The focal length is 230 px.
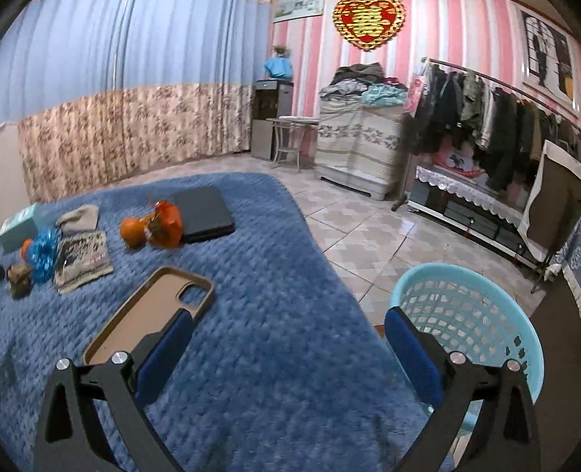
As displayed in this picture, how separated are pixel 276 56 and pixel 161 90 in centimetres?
146.8

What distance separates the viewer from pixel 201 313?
19.9 cm

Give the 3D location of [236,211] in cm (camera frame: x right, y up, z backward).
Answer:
(-8.6, 3.9, -36.6)

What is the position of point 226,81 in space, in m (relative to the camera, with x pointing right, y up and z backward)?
(-0.762, 1.864, -2.303)

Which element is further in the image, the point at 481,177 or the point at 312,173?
the point at 312,173

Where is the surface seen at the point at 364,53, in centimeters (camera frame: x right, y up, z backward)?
(77.6, 191.6, -181.9)

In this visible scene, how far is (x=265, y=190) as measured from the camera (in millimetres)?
445

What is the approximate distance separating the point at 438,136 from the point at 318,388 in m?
2.093

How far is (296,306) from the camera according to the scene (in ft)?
0.721

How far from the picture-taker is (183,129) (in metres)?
2.277

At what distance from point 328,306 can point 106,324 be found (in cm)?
22.5

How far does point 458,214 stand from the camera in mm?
1550

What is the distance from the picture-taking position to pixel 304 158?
2586 millimetres

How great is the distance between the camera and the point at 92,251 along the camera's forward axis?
0.231 metres

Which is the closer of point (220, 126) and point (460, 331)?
point (460, 331)

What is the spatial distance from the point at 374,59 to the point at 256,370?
2.668 m

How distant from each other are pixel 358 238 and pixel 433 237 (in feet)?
2.162

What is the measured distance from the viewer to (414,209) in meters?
1.847

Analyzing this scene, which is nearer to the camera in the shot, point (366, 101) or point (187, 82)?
point (366, 101)

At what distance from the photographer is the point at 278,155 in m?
2.700

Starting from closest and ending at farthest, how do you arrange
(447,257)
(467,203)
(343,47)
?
(447,257), (467,203), (343,47)

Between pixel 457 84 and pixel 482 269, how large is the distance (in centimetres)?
133.8

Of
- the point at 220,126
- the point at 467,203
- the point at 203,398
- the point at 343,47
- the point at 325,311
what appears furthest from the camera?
the point at 220,126
